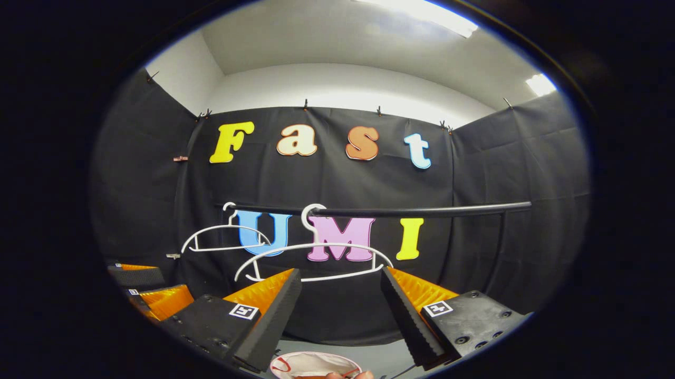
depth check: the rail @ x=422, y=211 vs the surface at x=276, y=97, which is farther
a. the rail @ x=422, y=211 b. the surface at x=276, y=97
b. the surface at x=276, y=97
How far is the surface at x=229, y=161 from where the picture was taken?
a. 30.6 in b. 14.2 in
a. 30.6 in
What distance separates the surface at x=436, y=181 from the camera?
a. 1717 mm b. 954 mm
b. 954 mm
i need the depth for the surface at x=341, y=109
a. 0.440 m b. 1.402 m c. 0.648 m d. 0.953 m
d. 0.953 m
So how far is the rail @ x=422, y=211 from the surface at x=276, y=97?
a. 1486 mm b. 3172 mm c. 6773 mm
a. 1486 mm
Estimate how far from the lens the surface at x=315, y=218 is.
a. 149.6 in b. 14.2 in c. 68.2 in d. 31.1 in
d. 31.1 in
